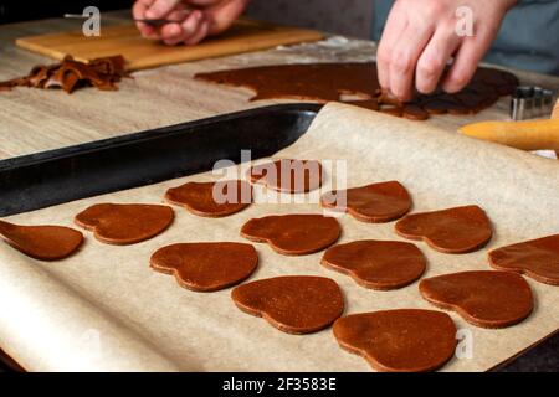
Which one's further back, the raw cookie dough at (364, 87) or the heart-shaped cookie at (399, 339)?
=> the raw cookie dough
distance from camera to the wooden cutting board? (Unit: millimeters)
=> 1275 millimeters
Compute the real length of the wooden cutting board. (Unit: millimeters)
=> 319 millimeters
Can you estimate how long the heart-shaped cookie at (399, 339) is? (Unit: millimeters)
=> 72 millimeters
